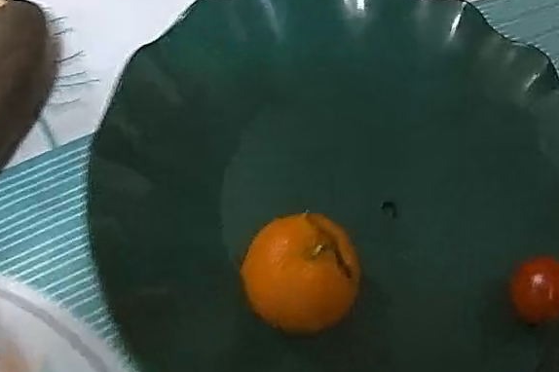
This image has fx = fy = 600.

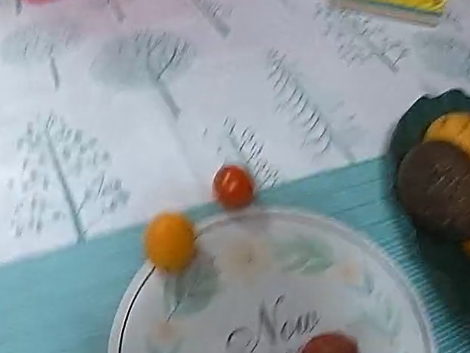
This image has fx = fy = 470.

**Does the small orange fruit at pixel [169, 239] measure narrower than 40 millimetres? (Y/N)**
Y.

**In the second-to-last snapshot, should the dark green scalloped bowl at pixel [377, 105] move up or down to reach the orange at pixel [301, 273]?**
Down.

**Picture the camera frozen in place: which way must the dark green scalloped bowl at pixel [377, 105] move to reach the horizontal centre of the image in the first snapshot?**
Left.

